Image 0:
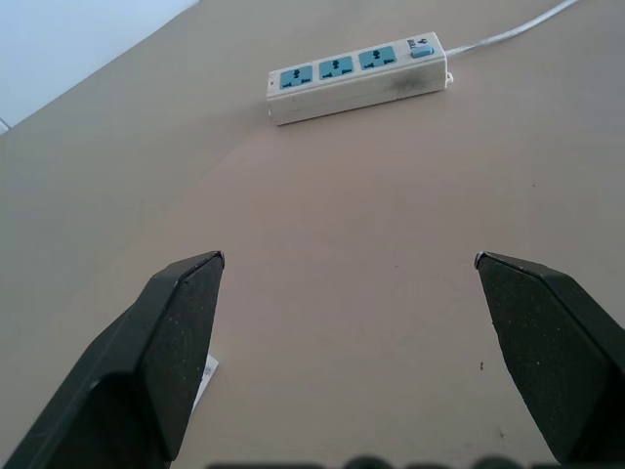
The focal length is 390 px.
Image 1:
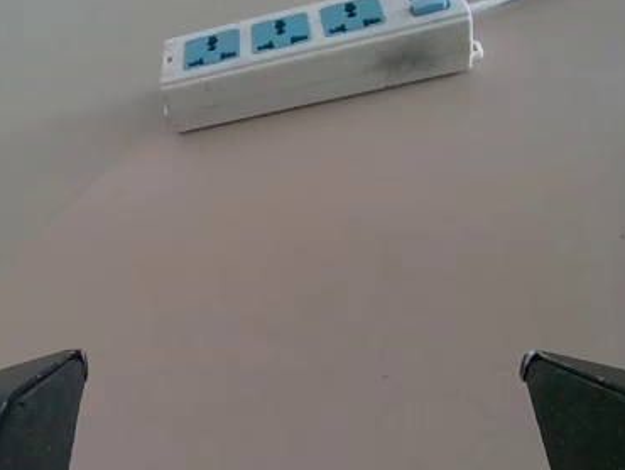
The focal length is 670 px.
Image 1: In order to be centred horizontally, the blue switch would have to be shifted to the left.
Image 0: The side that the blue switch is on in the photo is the right.
